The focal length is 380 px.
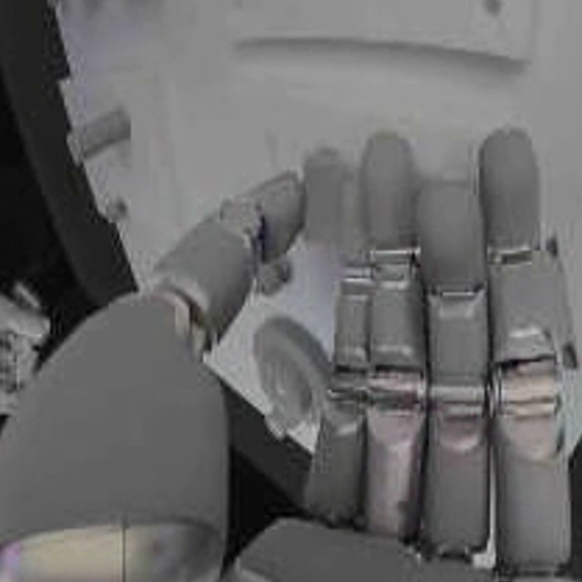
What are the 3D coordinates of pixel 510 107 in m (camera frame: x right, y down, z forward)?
(0.063, -0.043, 0.094)

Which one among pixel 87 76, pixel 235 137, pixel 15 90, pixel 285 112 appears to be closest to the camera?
pixel 285 112

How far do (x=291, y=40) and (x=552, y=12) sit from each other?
0.298 ft

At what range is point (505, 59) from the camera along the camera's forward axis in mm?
89

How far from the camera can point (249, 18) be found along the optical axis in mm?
129

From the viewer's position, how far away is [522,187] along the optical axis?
83 mm

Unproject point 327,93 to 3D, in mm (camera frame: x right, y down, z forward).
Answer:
(13, -59, 132)

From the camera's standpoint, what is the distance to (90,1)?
0.206 metres

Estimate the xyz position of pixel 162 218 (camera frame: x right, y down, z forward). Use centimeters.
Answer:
(-8.6, -4.0, 24.5)

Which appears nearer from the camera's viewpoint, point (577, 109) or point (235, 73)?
point (577, 109)

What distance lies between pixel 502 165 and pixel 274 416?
0.206 metres

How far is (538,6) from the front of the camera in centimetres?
7.7

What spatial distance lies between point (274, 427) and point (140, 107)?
186 millimetres

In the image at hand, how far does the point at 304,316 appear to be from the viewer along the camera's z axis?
206 mm

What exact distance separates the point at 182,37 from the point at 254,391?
0.218m

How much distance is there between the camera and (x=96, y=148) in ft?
0.653

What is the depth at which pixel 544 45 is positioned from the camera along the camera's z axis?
0.263 feet

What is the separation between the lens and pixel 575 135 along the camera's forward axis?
0.085 metres

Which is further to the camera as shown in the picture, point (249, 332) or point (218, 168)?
point (249, 332)

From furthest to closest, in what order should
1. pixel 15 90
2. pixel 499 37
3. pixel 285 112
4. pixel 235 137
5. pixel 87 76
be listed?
pixel 15 90 > pixel 87 76 > pixel 235 137 > pixel 285 112 > pixel 499 37

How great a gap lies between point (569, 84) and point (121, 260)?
0.419m

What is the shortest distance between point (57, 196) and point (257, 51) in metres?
0.494

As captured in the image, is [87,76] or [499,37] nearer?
[499,37]
